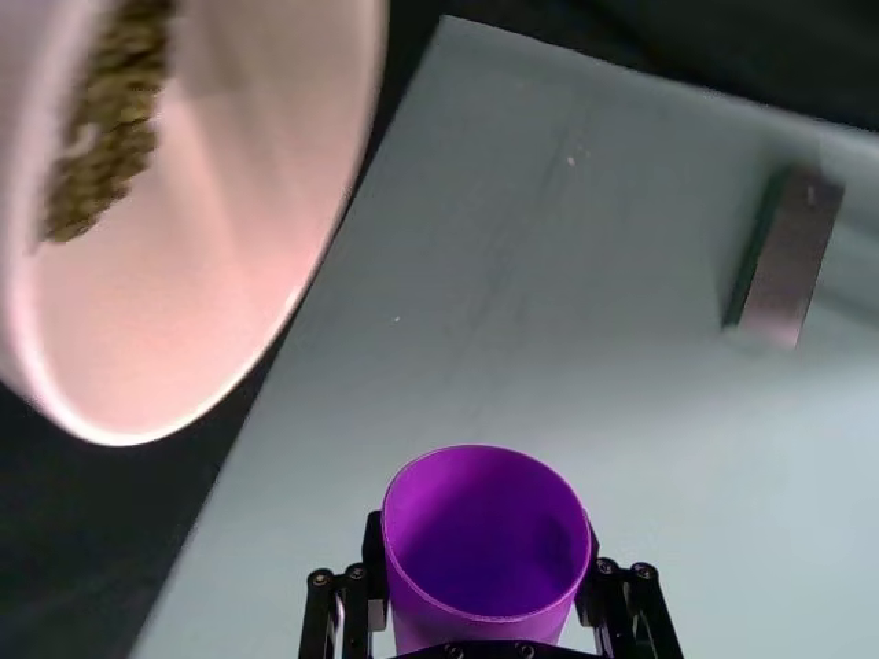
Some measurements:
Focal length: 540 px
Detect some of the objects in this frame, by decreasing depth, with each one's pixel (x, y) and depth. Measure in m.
dark rectangular block: [780, 268]; 0.783 m
white bowl: [128, 331]; 0.150 m

